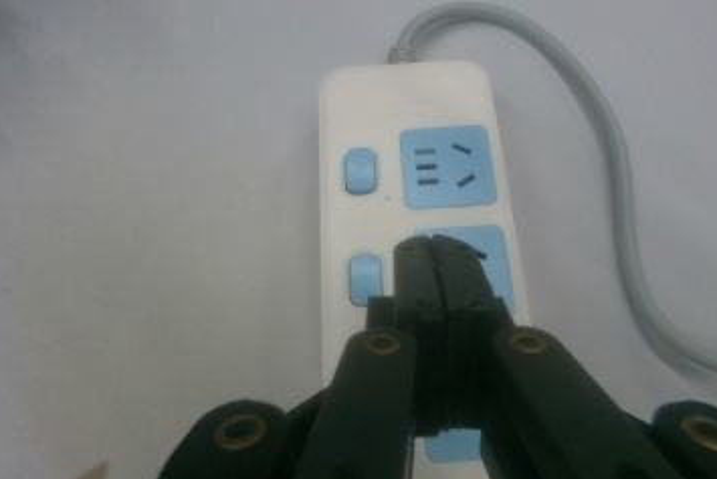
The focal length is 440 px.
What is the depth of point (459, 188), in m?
0.163
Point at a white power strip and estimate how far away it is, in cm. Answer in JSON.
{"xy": [408, 100], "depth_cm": 17.7}
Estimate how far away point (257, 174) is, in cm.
19.9
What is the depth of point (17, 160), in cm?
20.2
